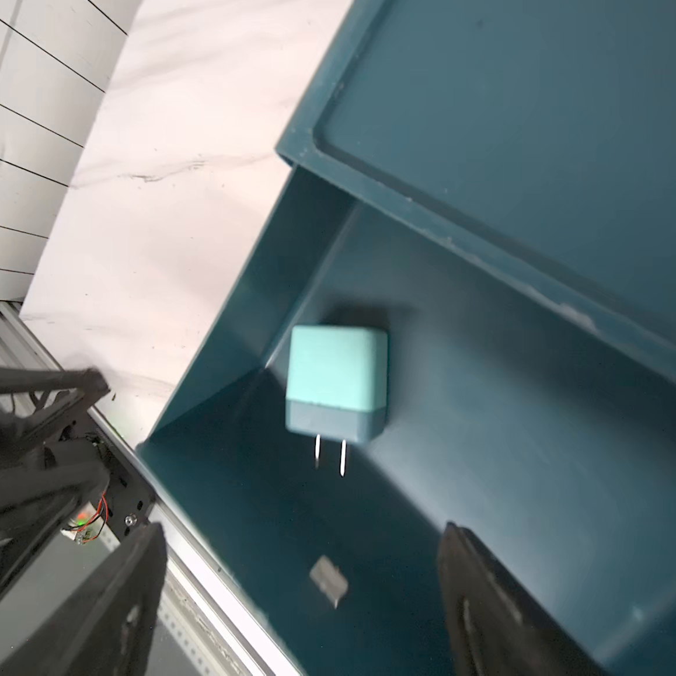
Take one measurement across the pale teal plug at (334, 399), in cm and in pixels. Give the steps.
True span ≈ 4.4 cm
Opposite edges: (286, 396), (386, 403)
Span in the image = √((386 − 286)² + (403 − 396)²) = 100 px
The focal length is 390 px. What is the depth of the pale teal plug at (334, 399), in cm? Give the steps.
Distance from the camera = focal length × true span / span in the image = 390 × 4.4 / 100 = 17.2 cm
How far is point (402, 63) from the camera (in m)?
0.12
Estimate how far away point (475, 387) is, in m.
0.17
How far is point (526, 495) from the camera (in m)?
0.16
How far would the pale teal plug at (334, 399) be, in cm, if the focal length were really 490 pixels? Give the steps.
Distance from the camera = focal length × true span / span in the image = 490 × 4.4 / 100 = 21.6 cm
